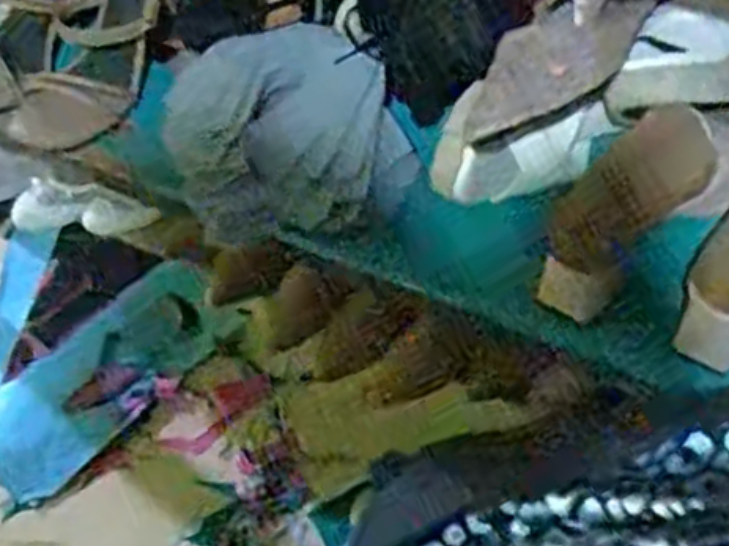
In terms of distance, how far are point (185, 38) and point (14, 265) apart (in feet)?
2.50

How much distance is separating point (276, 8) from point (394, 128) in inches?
6.72

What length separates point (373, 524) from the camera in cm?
129.0

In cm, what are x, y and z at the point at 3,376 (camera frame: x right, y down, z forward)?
(-52.1, 15.0, 148.4)

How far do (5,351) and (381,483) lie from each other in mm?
611

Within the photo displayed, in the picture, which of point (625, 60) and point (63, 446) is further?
point (63, 446)

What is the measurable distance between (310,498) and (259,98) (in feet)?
2.24

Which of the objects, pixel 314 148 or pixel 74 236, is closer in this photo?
pixel 314 148

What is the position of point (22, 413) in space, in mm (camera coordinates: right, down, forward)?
(-486, 199, 1459)

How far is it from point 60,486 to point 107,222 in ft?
1.23

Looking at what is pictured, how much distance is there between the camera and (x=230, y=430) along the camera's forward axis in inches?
55.86

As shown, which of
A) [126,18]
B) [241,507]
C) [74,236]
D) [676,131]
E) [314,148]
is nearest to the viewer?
[676,131]

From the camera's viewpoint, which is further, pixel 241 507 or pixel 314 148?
pixel 241 507

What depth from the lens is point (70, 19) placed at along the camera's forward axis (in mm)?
931

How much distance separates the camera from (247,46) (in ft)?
2.83

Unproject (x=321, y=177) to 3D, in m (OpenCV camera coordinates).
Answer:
(-0.033, -0.075, 0.809)

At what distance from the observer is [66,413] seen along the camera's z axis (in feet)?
4.77

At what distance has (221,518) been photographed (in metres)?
1.36

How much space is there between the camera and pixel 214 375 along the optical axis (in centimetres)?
146.7

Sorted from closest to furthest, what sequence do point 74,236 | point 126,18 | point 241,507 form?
1. point 126,18
2. point 241,507
3. point 74,236

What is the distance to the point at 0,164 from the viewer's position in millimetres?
1478

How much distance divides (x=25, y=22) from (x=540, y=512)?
2.063 ft

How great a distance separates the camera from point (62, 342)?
148.0 centimetres
